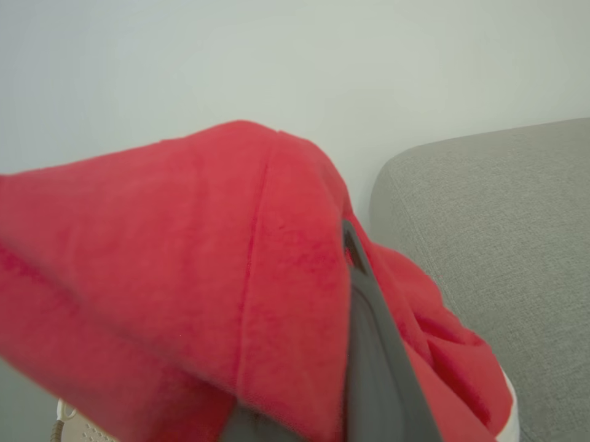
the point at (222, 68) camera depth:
53 cm.
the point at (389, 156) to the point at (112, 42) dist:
53 cm.
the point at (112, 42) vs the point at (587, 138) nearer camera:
The point at (587, 138).
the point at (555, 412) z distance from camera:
17 cm.
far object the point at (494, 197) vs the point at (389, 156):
The point at (389, 156).
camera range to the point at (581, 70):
47 cm.
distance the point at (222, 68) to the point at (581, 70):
62 cm.
